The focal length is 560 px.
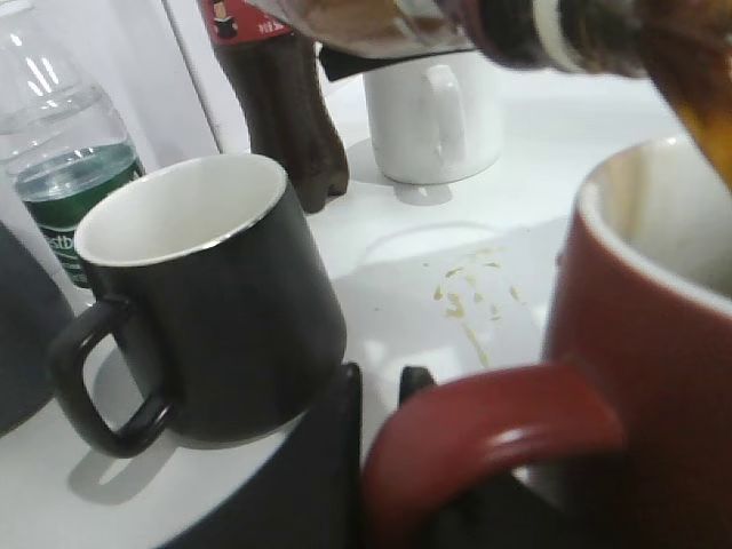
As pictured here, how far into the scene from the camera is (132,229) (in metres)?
0.21

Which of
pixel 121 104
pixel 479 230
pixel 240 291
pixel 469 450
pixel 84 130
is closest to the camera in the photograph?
pixel 469 450

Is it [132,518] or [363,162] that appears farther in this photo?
[363,162]

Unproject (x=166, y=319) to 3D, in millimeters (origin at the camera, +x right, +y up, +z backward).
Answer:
(-63, -20, -178)

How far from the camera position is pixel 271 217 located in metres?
0.18

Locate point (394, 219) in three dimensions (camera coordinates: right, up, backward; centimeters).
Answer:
(1.6, 2.1, -31.6)

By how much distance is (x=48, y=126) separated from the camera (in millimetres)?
235

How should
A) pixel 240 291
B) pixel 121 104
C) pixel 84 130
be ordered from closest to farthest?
pixel 240 291 → pixel 84 130 → pixel 121 104

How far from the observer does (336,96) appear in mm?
499

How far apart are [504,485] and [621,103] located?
14.28 inches

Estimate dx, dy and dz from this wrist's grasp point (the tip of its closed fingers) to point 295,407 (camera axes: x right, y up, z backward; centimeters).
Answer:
(-2.9, -2.2, -9.1)

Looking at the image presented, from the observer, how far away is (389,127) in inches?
12.62

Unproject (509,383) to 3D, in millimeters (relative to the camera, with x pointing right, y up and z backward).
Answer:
(19, -17, -76)

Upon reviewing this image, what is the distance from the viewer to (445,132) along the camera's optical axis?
0.31 m

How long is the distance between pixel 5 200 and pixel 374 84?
0.19m

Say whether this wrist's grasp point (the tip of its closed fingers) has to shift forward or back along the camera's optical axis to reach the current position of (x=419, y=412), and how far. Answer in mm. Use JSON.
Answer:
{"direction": "back", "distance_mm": 45}

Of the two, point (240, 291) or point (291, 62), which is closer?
point (240, 291)

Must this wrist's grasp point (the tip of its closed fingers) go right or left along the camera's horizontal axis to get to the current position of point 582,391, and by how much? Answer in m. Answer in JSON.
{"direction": "right", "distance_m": 0.026}

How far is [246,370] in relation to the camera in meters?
0.19

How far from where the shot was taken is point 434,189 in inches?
13.14

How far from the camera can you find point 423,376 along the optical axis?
11.0 cm

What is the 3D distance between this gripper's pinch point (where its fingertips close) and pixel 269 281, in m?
0.08

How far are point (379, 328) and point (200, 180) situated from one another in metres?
0.10

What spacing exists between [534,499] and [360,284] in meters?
0.20

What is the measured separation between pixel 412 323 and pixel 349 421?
6.02 inches

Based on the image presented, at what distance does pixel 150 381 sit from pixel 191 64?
0.830 ft

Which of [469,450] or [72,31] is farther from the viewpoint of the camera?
[72,31]
